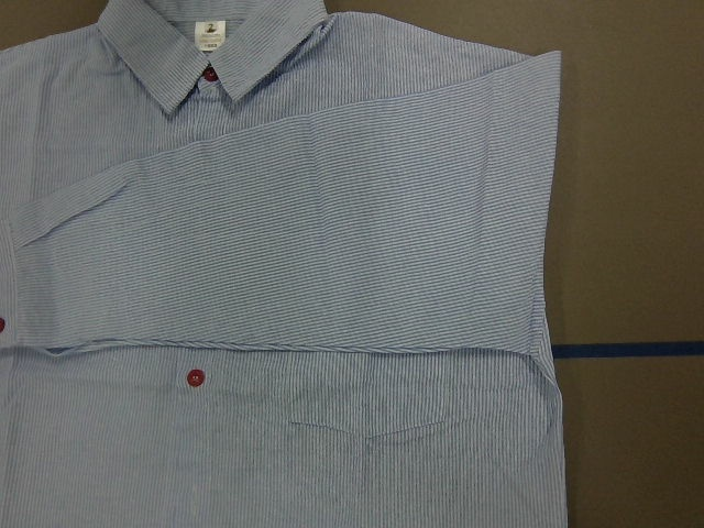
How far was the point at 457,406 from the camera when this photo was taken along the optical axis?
36.4cm

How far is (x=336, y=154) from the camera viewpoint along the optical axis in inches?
15.41

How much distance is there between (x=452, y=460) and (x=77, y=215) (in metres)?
0.34

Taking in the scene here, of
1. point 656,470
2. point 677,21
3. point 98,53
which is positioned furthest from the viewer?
point 98,53

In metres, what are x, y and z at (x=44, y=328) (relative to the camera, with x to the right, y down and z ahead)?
(-0.238, 0.051, 0.391)

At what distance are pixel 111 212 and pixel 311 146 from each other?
0.548ft

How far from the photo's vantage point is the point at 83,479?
0.38 m

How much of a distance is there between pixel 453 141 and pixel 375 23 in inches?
4.53

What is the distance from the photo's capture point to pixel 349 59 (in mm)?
403

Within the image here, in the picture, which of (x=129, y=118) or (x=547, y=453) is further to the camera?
(x=129, y=118)

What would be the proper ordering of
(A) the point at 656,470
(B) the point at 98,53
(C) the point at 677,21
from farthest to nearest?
(B) the point at 98,53 → (C) the point at 677,21 → (A) the point at 656,470

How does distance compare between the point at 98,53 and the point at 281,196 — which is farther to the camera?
the point at 98,53

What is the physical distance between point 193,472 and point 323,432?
10.2cm

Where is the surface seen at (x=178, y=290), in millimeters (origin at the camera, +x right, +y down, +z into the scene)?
(-133, 22, 388)

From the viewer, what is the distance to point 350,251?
0.38 m

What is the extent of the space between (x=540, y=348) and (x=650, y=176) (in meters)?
0.15

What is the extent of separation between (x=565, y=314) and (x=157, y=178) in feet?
1.07

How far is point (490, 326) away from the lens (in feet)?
1.18

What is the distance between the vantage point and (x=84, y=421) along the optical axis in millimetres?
387

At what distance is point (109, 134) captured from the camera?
0.41 metres

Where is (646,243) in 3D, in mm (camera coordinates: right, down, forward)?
(213, -14, 369)

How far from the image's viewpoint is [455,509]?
35.6cm
